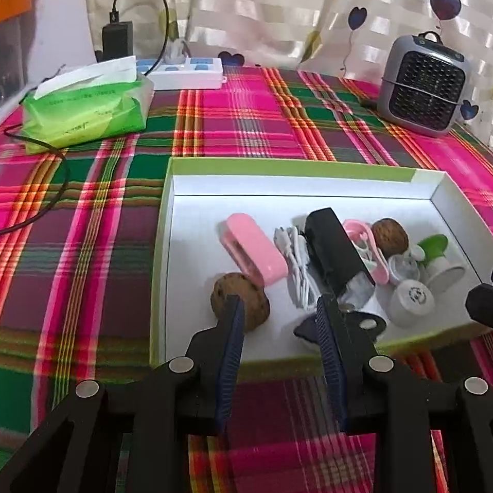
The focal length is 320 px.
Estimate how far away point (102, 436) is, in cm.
5.3
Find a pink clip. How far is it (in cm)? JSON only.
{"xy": [259, 260], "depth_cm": 17.7}
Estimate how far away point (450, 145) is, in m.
0.42
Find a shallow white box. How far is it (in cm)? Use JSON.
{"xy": [205, 190], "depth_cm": 23.7}
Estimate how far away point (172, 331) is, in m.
0.16
